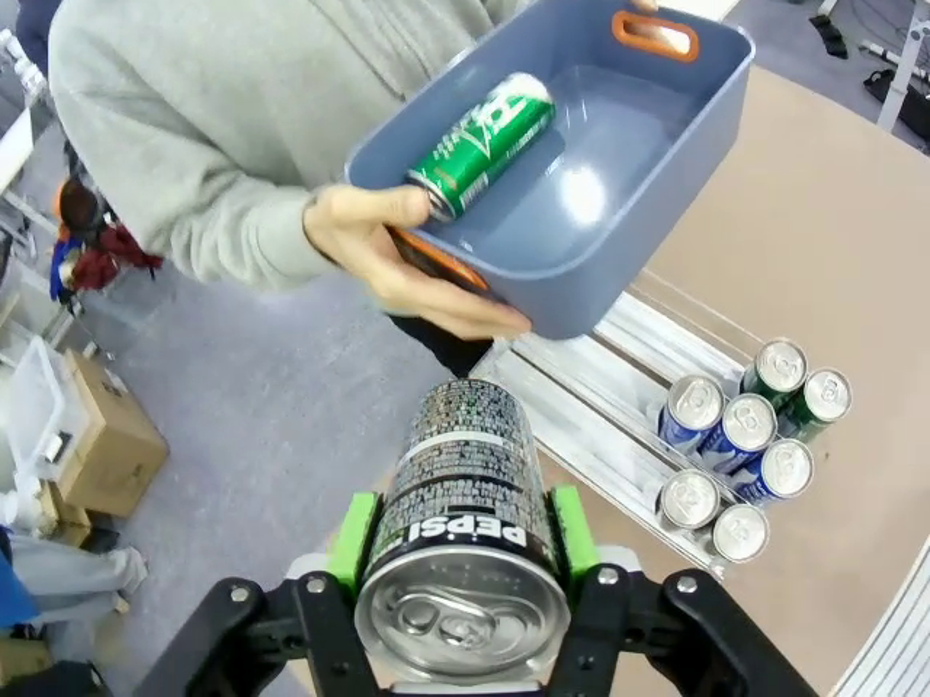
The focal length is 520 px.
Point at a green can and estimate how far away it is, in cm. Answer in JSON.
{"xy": [499, 129], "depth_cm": 37.2}
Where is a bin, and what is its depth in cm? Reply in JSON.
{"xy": [560, 235], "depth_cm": 38.9}
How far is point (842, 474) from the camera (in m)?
0.481
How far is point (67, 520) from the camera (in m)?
1.491
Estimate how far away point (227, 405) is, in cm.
184.0
